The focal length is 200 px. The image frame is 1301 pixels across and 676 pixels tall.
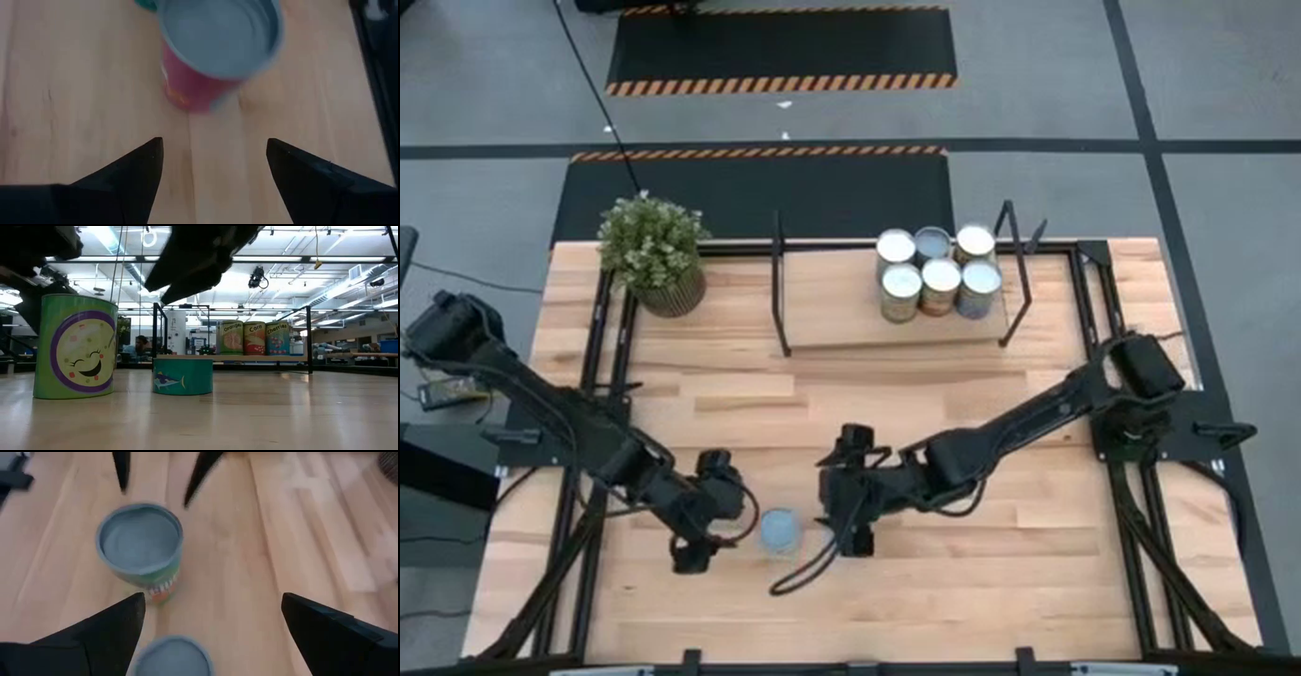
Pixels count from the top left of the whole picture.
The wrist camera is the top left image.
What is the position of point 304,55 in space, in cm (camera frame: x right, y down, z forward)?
(11.3, -6.4, 21.7)

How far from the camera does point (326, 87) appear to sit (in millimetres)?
218

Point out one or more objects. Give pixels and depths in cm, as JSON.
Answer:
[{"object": "tall can", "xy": [214, 55], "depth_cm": 10.9}]

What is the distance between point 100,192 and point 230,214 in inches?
6.01

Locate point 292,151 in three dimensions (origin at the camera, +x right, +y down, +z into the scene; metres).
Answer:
(0.040, 0.016, 0.087)

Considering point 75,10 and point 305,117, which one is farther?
point 305,117

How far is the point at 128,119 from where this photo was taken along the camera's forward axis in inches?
6.69

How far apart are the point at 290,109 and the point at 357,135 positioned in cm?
8.7

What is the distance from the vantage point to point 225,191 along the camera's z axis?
0.587 ft

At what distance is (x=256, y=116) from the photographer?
0.196 metres

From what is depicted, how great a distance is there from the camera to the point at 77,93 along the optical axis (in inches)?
6.47

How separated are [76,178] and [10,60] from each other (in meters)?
0.107

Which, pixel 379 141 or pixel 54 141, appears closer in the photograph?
pixel 54 141

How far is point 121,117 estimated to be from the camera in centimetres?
16.9

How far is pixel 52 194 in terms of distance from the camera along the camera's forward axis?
3.6cm

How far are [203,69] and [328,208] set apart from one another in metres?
0.078

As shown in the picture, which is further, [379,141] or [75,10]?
[379,141]

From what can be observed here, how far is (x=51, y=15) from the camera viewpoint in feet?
0.555
